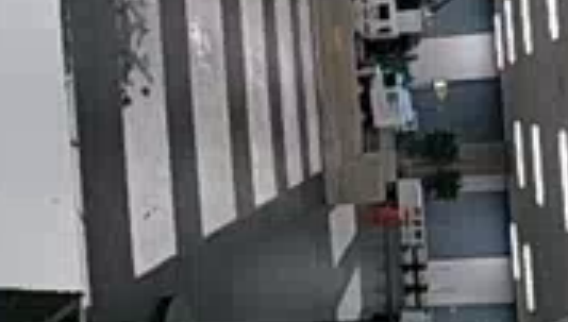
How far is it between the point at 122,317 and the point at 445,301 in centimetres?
1144.5

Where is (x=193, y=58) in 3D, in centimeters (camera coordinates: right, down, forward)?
(-42.0, -48.3, 326.0)

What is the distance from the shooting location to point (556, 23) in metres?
8.016

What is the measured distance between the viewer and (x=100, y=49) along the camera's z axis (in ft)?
7.861

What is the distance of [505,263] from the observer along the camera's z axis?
12.893 meters

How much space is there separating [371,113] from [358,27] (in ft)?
3.885

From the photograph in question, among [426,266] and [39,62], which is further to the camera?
[426,266]

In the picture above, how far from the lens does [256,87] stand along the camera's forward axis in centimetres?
434.6

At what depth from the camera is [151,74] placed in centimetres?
281.2

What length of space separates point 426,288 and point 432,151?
102.76 inches

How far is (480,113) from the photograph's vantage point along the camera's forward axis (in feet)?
41.499

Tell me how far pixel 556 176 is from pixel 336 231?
3.526 metres

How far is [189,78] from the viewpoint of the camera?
10.556 feet

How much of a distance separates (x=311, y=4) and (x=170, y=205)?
12.889 feet

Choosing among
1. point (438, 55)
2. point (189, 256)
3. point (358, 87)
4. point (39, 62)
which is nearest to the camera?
point (39, 62)

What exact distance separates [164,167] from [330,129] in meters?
4.059

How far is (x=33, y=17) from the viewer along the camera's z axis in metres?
0.641

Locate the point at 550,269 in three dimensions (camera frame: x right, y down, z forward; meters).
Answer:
(3.841, 1.558, 9.862)

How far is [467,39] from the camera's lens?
12.455m

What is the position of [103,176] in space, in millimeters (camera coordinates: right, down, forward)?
(-597, 48, 2382)

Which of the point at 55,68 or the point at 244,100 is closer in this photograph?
the point at 55,68

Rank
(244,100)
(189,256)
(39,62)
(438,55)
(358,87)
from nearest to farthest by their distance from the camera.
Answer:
(39,62) → (189,256) → (244,100) → (358,87) → (438,55)
